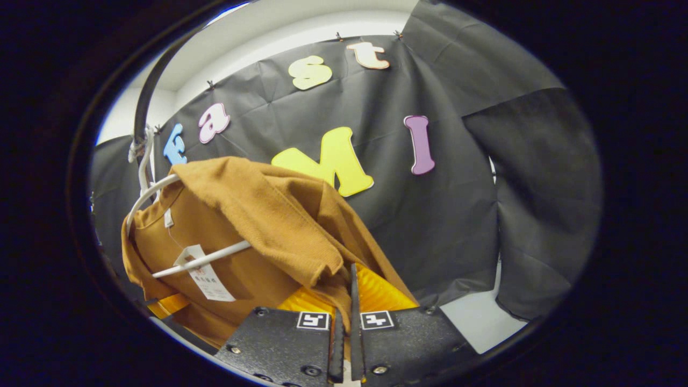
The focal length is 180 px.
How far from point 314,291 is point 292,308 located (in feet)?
0.07

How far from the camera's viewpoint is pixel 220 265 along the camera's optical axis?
12.5cm

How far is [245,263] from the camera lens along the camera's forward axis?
128mm

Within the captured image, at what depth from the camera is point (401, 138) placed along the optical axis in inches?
27.13

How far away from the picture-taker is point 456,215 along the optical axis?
0.77 meters

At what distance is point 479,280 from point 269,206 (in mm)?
1377

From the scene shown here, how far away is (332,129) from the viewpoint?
66.6 cm

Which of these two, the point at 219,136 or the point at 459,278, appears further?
the point at 459,278

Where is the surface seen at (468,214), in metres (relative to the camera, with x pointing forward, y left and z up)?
(0.758, -0.662, -0.104)

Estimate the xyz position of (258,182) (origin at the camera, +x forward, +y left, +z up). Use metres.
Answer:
(0.118, 0.066, 0.013)

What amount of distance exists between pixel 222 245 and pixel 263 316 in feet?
0.33

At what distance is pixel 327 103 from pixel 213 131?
585mm

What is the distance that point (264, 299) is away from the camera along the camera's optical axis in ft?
0.45

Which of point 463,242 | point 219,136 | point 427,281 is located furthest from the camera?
point 427,281

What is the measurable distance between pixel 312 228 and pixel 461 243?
3.325ft

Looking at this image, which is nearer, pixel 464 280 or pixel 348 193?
pixel 348 193

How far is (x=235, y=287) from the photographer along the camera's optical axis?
13.2 centimetres

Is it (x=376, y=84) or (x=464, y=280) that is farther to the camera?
(x=464, y=280)

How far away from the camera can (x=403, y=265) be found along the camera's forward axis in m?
0.85

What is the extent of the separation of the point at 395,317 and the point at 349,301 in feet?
0.12

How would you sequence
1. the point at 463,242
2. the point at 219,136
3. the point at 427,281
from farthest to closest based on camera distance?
the point at 427,281 > the point at 463,242 > the point at 219,136

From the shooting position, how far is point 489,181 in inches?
27.12

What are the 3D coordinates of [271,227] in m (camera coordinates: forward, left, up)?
(0.107, 0.050, -0.023)
